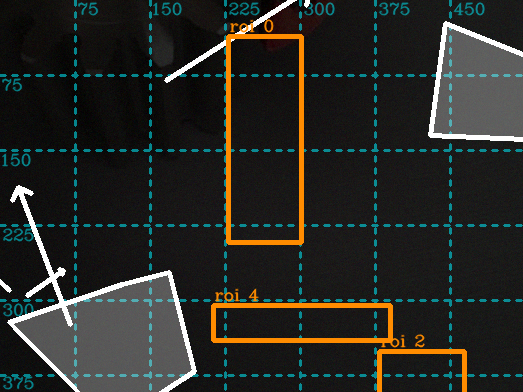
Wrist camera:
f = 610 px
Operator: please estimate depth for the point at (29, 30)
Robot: 7.8 cm or so.
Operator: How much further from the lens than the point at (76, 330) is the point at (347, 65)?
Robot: The point at (347, 65) is 2.0 cm farther back.
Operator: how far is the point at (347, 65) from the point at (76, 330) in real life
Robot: Looks like 6.2 cm.
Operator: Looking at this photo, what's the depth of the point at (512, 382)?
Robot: I'd estimate 8.6 cm.
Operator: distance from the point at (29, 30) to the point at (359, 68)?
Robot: I'd say 5.4 cm.
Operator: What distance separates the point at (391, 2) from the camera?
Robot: About 11.1 cm from the camera.
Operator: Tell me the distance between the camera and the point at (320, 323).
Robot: Around 8.7 cm.
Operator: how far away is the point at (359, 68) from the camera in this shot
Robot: The camera is 10.5 cm from the point at (359, 68).
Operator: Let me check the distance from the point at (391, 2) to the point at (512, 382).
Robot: They're about 6.5 cm apart.
